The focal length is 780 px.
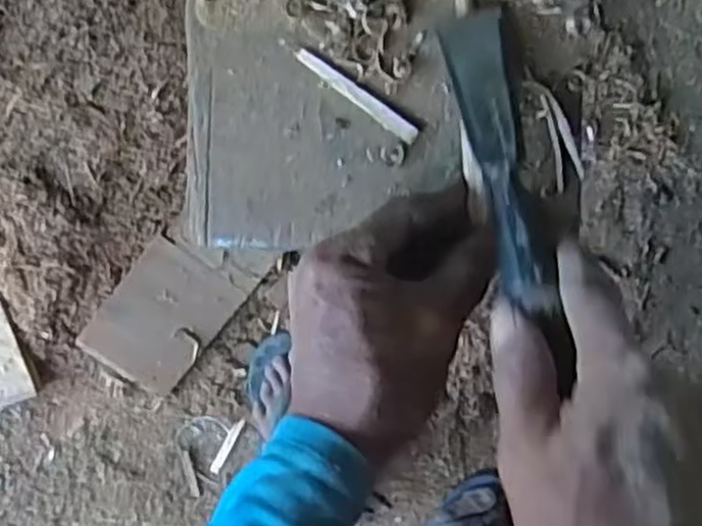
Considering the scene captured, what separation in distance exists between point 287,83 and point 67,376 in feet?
2.577

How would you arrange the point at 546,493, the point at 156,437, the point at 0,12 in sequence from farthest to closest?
the point at 156,437, the point at 0,12, the point at 546,493

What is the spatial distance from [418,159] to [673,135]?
75.5 centimetres

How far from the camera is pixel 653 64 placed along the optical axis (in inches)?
41.12

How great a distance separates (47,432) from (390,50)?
0.881m

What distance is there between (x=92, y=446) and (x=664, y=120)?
89.6 centimetres

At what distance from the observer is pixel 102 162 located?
3.111 ft

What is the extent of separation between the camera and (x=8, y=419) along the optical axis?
1.065 m

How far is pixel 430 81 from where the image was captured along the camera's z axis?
1.321ft

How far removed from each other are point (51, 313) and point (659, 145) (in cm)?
83.1

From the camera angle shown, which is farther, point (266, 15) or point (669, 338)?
point (669, 338)

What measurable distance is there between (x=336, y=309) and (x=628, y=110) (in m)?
0.818

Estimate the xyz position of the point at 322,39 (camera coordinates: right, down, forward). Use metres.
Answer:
(-0.014, -0.114, 0.397)

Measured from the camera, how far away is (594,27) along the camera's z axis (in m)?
1.047

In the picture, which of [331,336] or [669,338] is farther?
[669,338]

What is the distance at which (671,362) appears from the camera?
1.062 meters

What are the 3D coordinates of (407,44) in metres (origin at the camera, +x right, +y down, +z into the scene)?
(0.029, -0.113, 0.402)

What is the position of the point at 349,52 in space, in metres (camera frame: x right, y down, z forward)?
(-0.001, -0.108, 0.399)

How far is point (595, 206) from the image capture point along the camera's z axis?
3.471ft

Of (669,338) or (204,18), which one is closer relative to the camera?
(204,18)

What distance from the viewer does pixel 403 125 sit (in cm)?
39.9

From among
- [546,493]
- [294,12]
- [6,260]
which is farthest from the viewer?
[6,260]

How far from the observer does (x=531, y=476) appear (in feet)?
0.947
